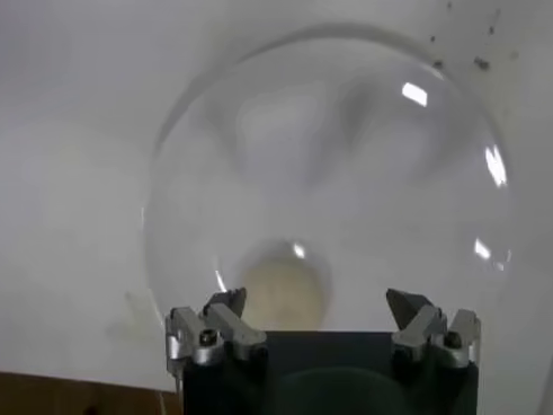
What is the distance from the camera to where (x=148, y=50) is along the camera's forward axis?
31.4 centimetres

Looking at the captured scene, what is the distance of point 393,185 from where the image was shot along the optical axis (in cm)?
33.7

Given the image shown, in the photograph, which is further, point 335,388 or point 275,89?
point 275,89

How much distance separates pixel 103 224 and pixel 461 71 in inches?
13.75

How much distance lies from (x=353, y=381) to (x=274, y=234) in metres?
0.21

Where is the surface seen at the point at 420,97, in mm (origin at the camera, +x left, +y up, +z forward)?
(-132, 100, 333)

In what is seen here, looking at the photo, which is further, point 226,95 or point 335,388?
point 226,95

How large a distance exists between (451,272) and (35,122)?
1.288 feet

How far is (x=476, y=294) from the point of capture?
1.171 feet

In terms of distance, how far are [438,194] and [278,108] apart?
16.8cm

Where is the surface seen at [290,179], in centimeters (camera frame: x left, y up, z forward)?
(-1.2, 2.4, 32.8)

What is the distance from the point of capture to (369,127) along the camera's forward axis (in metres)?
0.33

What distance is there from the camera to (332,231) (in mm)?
340

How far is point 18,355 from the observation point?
335mm

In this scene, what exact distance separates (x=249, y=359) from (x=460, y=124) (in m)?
0.30

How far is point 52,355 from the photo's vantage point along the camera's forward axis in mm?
337

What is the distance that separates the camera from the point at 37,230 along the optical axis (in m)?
0.33

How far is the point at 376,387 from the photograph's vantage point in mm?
131

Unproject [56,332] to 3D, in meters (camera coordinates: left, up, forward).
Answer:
(0.193, -0.110, 0.335)

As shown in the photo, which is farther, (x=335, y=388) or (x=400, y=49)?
(x=400, y=49)

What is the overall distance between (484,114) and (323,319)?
9.72 inches
